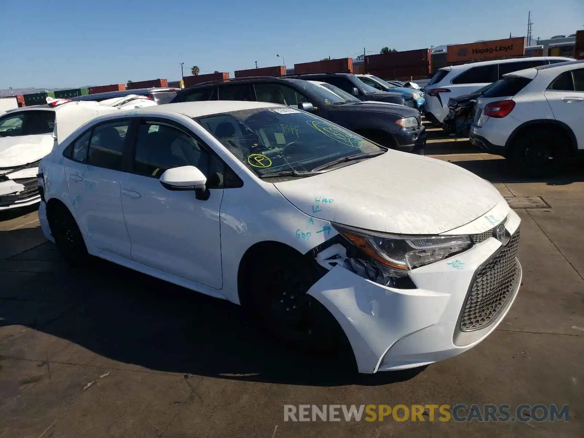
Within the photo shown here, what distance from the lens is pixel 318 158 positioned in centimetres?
354

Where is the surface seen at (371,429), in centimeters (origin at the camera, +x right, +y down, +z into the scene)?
(42, 112, 249)

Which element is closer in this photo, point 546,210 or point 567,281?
point 567,281

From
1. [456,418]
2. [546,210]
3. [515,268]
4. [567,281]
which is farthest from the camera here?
[546,210]

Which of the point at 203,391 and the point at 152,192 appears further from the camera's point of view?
the point at 152,192

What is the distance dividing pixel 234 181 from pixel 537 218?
13.0ft

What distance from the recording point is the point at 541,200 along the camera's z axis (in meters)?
6.10

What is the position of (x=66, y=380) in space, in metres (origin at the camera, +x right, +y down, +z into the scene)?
(-1.51, 1.08, 3.13)

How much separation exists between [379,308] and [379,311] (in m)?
0.01

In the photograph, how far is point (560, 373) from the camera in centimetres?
277

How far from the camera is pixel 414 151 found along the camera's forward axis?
24.4ft

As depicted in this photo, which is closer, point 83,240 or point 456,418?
point 456,418

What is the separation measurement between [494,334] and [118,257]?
3133 millimetres

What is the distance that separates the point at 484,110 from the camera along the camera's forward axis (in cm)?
756

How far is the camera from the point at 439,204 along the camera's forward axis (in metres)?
2.82

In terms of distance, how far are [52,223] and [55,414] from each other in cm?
266

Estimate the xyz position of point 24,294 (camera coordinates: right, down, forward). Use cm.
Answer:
(-258, 73, 451)

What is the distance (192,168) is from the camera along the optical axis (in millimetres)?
3197

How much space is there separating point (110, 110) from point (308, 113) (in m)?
4.69

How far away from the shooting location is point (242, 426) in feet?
8.47

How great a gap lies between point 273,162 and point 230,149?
318 millimetres

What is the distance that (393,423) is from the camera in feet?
8.26

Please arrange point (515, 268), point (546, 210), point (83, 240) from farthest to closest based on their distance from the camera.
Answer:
1. point (546, 210)
2. point (83, 240)
3. point (515, 268)
